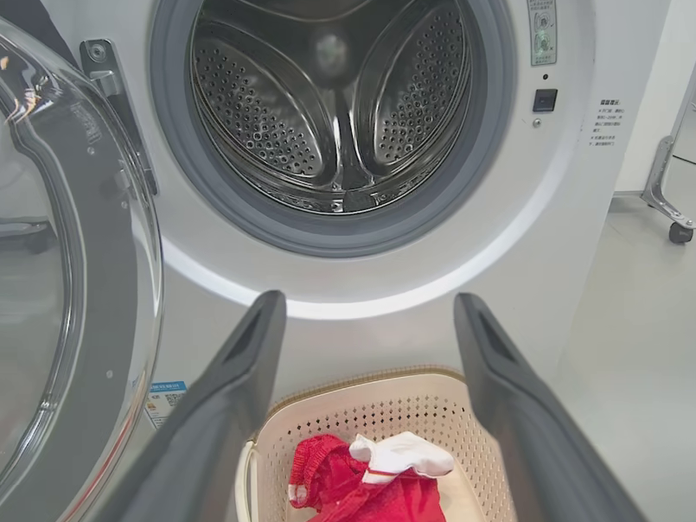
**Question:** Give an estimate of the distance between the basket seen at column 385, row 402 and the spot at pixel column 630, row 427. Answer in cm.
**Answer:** 36.7 centimeters

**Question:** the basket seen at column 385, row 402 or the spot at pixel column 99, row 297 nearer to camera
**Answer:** the spot at pixel column 99, row 297

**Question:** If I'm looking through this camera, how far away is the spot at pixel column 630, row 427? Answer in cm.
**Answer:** 58.6 centimeters

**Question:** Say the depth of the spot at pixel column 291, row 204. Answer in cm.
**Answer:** 46.6 centimeters

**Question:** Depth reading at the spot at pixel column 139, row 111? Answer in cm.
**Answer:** 36.6 centimeters

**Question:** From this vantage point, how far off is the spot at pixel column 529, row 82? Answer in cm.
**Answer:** 36.2 centimeters

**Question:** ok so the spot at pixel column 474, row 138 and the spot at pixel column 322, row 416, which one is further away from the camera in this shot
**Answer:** the spot at pixel column 322, row 416

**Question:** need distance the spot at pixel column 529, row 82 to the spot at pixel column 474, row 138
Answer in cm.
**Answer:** 6.9 centimeters

